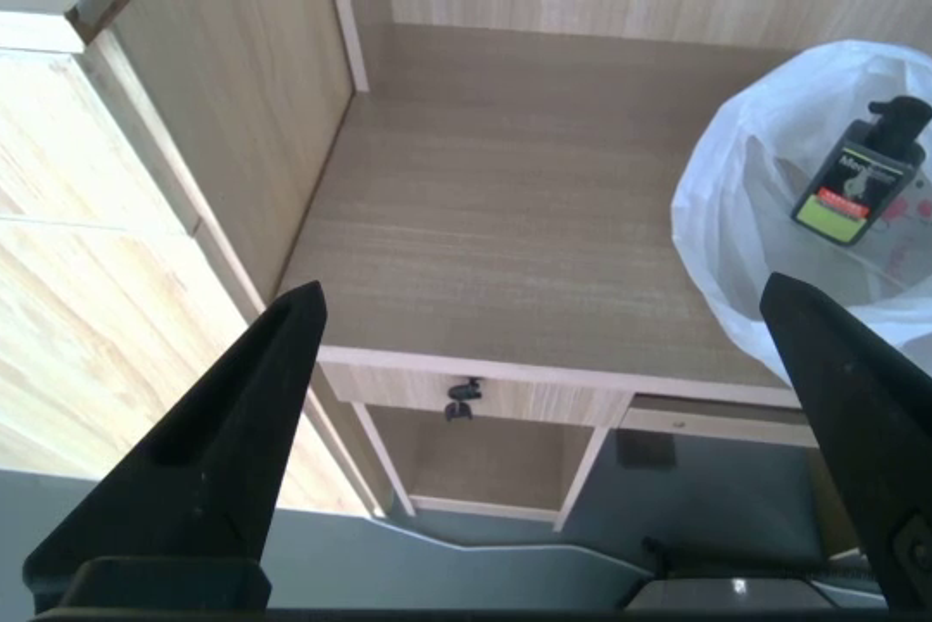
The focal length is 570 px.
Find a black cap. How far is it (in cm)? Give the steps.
Pixel: (905, 113)
Edge pixels: (896, 158), (902, 96)
Size in the image = √((902 − 896)² + (158 − 96)²) = 62 px
Real size ≈ 4.5 cm
Distance = focal length × real size / size in the image = 570 × 4.5 / 62 = 41.4 cm
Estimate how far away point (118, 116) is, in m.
0.29
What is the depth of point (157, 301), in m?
0.44
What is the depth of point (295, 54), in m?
0.47
